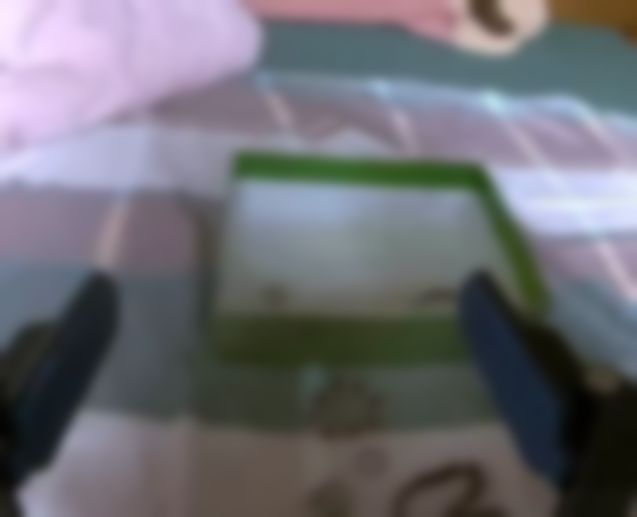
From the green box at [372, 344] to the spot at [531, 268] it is sixteen centimetres.
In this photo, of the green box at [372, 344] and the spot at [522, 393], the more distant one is the green box at [372, 344].
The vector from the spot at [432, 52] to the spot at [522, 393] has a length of one hundred centimetres.
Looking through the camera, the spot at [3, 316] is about thirty-eight centimetres away.
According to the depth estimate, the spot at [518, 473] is thirty-five centimetres from the camera.
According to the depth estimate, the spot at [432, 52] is ninety-six centimetres from the camera.
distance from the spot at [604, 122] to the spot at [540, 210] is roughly thirty-seven centimetres
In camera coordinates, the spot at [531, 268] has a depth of forty-two centimetres.
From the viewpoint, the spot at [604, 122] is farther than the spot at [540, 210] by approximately twenty centimetres.
